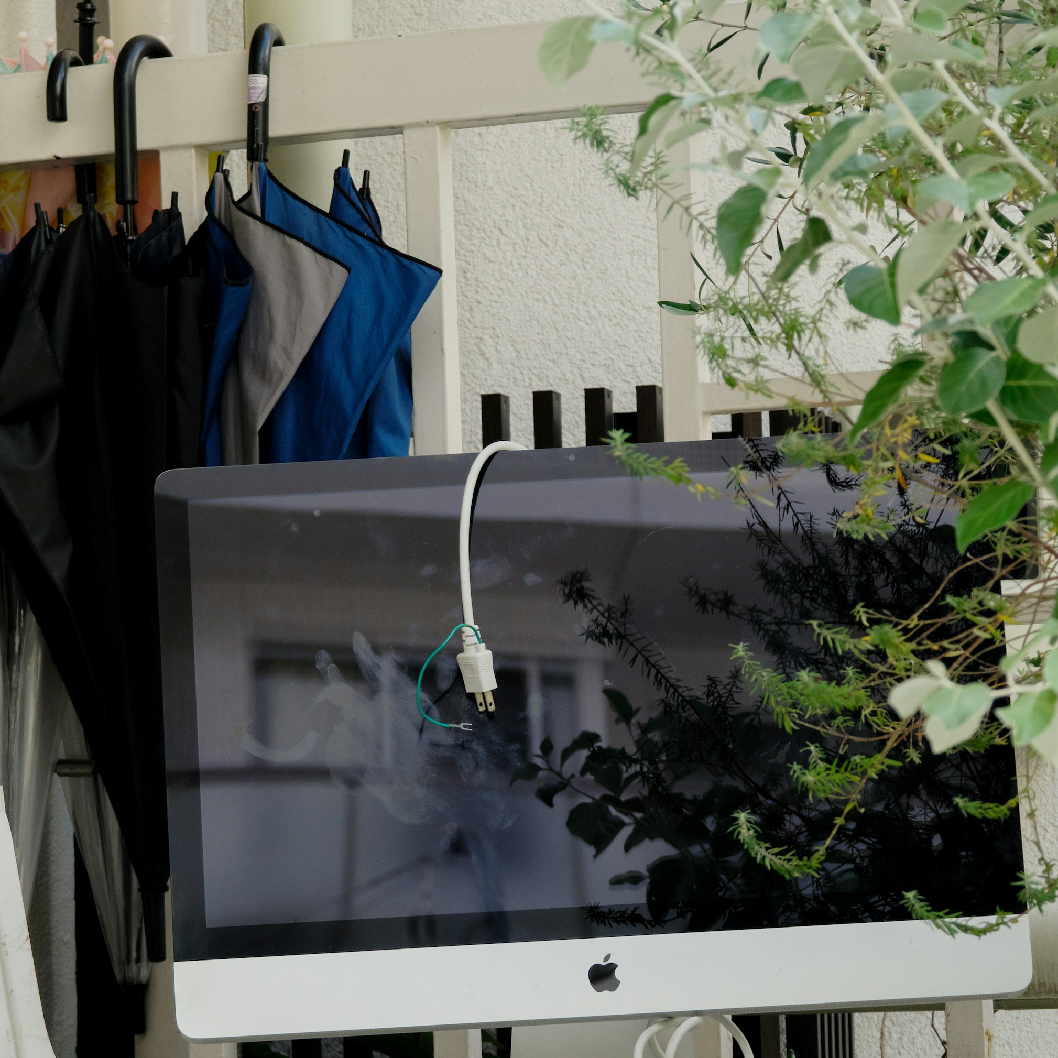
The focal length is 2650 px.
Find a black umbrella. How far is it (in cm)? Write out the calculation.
Position in the image: (95, 457)
Edge pixels: (119, 55), (159, 956)
Apparent span = sqrt((159 - 119)^2 + (956 - 55)^2) = 902 px
True span: about 77.4 cm
Depth = focal length * true span / apparent span = 2650 * 77.4 / 902 = 227.4 cm
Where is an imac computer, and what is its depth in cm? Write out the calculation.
Position in the image: (532, 789)
Edge pixels: (163, 662), (1009, 885)
Apparent span = sqrt((1009 - 163)^2 + (885 - 662)^2) = 875 px
True span: about 62.2 cm
Depth = focal length * true span / apparent span = 2650 * 62.2 / 875 = 188.4 cm
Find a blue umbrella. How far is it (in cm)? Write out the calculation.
Position in the image: (350, 318)
Edge pixels: (270, 33), (358, 451)
Apparent span = sqrt((358 - 270)^2 + (451 - 33)^2) = 427 px
True span: about 37.2 cm
Depth = focal length * true span / apparent span = 2650 * 37.2 / 427 = 230.9 cm
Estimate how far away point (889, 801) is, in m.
1.84
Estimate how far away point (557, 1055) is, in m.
1.95
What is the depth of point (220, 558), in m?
1.95
